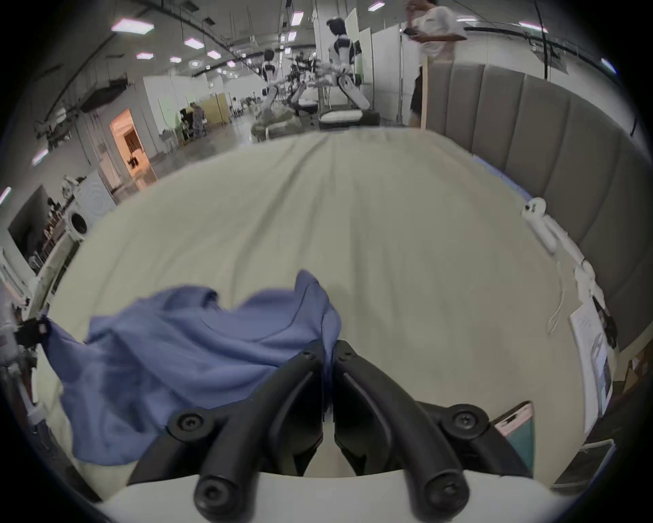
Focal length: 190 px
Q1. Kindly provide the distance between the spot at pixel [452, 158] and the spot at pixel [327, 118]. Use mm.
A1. around 1871mm

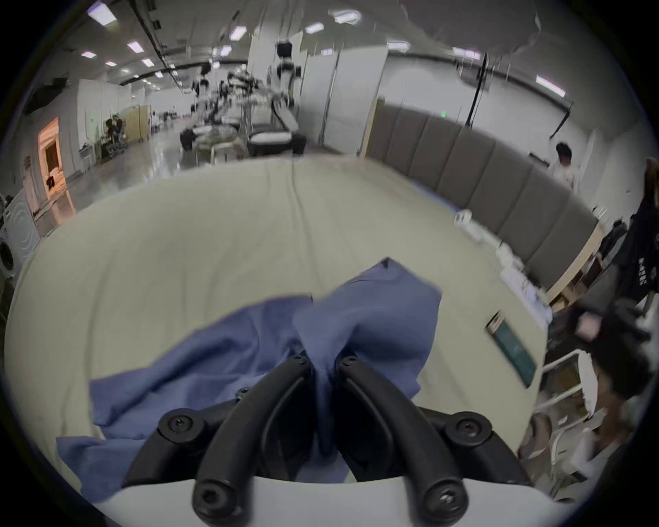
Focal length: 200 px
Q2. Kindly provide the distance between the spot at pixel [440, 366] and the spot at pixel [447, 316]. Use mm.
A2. around 90mm

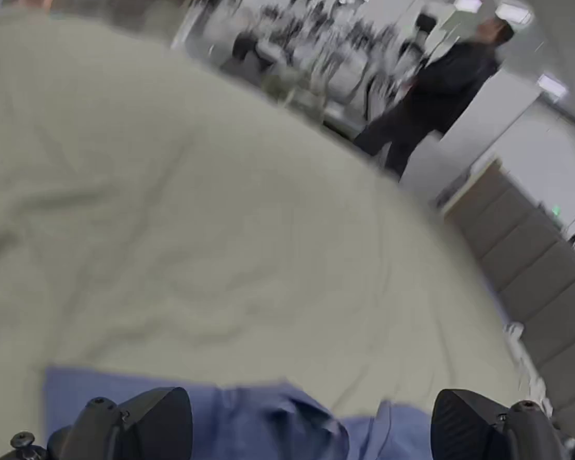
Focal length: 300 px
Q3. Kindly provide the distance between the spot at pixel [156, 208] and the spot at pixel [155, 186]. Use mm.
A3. around 38mm

